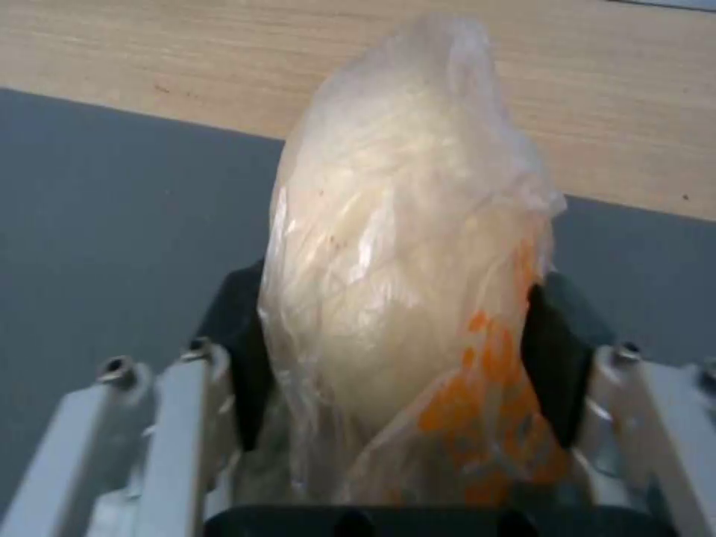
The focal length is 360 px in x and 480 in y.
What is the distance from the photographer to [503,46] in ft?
0.800

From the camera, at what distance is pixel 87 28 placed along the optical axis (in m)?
0.233

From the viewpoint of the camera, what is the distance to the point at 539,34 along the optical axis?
25.8 centimetres

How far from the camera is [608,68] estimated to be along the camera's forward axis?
0.233 metres

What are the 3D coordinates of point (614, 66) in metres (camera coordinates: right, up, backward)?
(0.167, 0.099, -0.234)

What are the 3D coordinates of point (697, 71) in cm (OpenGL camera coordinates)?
(22.1, 9.5, -23.4)

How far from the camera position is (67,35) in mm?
226

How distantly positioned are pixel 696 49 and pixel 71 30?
1.408 feet

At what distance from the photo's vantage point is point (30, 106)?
179 mm

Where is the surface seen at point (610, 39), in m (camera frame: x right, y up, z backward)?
(0.183, 0.124, -0.260)

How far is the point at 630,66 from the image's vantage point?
9.27 inches

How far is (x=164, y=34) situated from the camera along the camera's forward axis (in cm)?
23.4

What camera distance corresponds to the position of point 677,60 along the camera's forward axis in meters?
0.245
